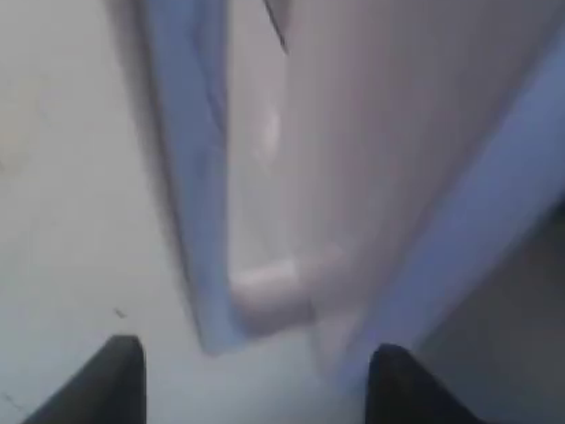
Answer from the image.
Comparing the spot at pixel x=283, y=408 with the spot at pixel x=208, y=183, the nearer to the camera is the spot at pixel x=283, y=408.
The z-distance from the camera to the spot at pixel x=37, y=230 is 25 centimetres.
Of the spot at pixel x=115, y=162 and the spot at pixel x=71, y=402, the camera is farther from the spot at pixel x=115, y=162.
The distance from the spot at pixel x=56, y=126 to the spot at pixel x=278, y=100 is 9 centimetres.
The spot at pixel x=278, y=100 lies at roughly 27 centimetres from the camera.
